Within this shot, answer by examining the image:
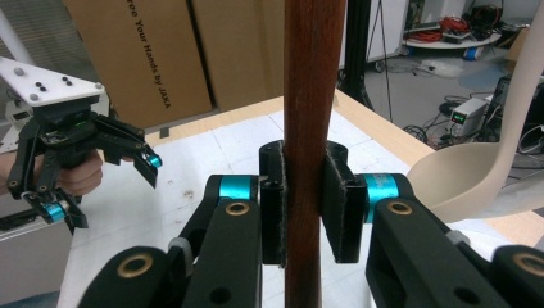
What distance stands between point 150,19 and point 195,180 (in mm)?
1519

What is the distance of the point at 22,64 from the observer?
0.26 meters

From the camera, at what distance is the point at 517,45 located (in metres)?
2.08

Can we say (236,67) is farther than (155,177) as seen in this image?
Yes

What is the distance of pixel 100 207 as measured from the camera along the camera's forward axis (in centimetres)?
44.2

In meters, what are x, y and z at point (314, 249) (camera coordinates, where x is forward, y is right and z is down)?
(0.100, 0.015, 0.035)

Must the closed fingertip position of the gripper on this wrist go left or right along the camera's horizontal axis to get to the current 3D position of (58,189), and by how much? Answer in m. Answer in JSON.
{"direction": "left", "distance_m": 0.207}

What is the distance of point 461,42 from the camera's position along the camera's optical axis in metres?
2.35

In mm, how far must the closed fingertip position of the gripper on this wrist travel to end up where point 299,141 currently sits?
28

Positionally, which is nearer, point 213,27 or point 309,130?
point 309,130

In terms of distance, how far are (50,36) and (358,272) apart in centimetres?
281.6

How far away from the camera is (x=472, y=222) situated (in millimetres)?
346

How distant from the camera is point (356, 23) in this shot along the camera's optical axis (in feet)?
4.33

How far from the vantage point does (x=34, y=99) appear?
25.1 centimetres

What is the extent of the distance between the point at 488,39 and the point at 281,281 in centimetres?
302.2

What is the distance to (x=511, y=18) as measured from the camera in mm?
2581

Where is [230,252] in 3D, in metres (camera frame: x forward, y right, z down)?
(0.053, -0.008, 0.019)

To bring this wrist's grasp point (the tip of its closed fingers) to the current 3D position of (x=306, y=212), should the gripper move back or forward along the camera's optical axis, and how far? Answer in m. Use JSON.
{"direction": "back", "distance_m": 0.019}

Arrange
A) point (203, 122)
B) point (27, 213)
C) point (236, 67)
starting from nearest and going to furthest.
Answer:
point (203, 122), point (27, 213), point (236, 67)

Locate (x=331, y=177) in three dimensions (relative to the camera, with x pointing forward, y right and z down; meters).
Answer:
(0.084, 0.018, 0.007)

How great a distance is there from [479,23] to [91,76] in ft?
11.43

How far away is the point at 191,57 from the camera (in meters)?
1.82

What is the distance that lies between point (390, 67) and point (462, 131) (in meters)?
1.15

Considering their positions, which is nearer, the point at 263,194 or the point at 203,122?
the point at 263,194

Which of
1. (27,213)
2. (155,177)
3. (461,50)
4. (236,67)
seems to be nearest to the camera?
(155,177)

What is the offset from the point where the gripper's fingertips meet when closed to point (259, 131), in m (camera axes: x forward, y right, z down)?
(0.462, -0.034, -0.051)

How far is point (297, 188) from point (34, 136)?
1.008ft
